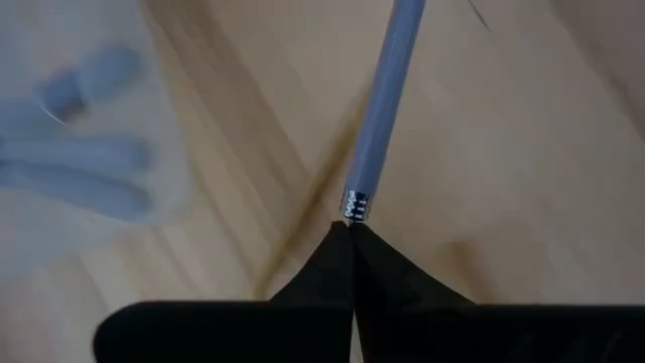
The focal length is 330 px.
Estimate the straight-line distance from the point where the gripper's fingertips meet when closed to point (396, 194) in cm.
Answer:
3.8

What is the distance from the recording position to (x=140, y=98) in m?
0.16

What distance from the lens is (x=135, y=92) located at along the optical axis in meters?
0.16

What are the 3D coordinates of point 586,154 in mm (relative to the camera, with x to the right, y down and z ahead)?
(98, -11, 121)

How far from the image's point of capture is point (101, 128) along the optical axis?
16.7 cm

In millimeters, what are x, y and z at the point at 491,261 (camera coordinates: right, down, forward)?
(68, 31, 132)

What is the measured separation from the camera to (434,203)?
0.14 m

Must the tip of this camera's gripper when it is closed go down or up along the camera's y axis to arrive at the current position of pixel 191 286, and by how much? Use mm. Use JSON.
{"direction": "down", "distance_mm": 33}

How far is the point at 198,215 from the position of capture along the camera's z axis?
0.16 meters

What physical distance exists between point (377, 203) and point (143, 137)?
12.0 cm

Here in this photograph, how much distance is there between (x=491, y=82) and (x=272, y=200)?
104mm

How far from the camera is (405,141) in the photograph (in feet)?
0.45

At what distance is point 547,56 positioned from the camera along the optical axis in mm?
122

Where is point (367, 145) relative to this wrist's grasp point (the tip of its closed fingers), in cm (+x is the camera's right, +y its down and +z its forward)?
(0.3, -3.1, -0.6)

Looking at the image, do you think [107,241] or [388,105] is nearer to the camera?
[388,105]

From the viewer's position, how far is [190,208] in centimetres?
16.2

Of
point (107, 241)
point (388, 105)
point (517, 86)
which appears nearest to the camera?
point (388, 105)

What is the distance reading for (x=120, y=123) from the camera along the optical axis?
0.17 metres

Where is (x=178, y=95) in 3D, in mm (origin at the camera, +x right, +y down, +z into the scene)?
(-71, -44, 159)

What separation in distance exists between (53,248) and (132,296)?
5.8 cm

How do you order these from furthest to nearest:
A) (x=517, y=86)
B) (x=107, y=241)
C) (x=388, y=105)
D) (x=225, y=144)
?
1. (x=107, y=241)
2. (x=225, y=144)
3. (x=517, y=86)
4. (x=388, y=105)

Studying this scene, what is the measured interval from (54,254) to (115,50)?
12.0 cm

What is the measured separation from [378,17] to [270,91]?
0.183ft

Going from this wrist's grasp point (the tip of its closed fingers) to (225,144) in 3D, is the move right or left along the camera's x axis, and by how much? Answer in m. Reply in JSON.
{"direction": "left", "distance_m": 0.057}

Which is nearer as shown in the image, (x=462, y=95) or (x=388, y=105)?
(x=388, y=105)

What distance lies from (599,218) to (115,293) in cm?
23.1

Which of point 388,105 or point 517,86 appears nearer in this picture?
point 388,105
